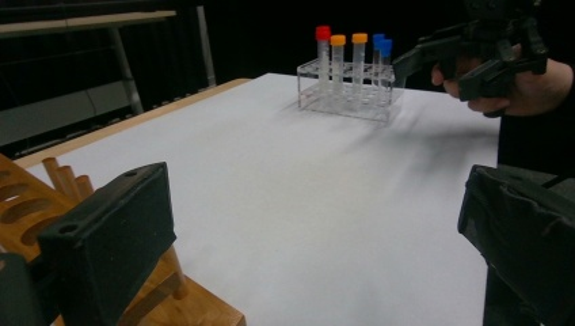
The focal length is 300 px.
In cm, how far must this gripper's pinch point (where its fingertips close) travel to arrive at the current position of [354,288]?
13.0

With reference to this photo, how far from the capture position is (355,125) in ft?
1.453

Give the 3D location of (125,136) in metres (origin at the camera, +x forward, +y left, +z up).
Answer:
(0.452, 0.250, 0.042)

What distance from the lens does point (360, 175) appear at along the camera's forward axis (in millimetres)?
327

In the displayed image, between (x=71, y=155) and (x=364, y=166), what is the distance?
39.3 centimetres

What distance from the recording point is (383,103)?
0.467 meters

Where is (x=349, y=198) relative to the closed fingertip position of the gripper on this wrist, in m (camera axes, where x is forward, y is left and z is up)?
(0.179, -0.051, -0.033)

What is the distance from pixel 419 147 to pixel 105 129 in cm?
52.6

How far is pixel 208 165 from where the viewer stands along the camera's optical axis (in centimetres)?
36.3

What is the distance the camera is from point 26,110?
1405 millimetres

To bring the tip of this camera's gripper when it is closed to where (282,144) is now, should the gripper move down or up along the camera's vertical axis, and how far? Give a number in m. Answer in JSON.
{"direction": "up", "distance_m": 0.028}

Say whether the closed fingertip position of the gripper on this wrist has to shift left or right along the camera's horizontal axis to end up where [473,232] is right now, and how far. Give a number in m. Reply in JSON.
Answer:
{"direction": "right", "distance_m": 0.043}

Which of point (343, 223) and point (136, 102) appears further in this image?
point (136, 102)

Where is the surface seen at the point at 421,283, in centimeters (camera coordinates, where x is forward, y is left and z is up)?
(20.5, -9.3, -8.3)

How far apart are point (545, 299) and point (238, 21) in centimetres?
141.7

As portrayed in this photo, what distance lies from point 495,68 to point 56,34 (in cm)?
177.4

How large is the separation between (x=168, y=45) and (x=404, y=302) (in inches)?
101.85

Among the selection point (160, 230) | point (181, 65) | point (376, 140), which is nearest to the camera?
point (160, 230)

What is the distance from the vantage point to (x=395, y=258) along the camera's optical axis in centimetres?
22.4

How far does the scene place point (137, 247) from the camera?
0.073m

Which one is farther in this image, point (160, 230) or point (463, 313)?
point (463, 313)

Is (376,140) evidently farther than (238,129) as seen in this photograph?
No

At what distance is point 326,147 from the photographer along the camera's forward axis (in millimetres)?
388

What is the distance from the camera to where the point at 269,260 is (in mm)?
230

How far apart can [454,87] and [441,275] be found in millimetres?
244

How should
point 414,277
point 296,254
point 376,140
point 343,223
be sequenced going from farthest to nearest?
point 376,140 > point 343,223 > point 296,254 > point 414,277

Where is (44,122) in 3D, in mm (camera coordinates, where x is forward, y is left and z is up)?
(1480, 1234, 206)
